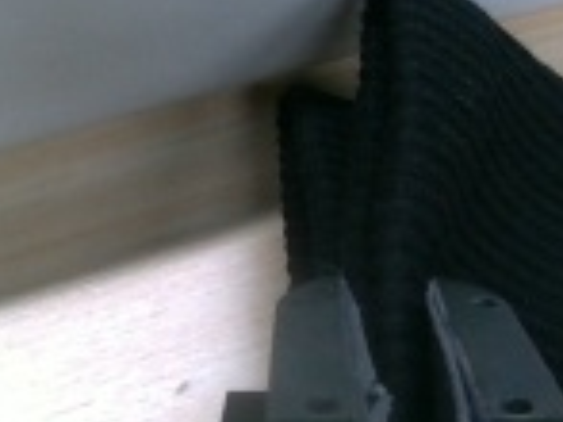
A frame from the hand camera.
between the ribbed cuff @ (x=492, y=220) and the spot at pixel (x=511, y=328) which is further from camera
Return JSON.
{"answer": "ribbed cuff @ (x=492, y=220)"}
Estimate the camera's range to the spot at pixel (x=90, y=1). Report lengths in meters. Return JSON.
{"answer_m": 0.114}
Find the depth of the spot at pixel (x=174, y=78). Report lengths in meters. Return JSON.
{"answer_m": 0.144}
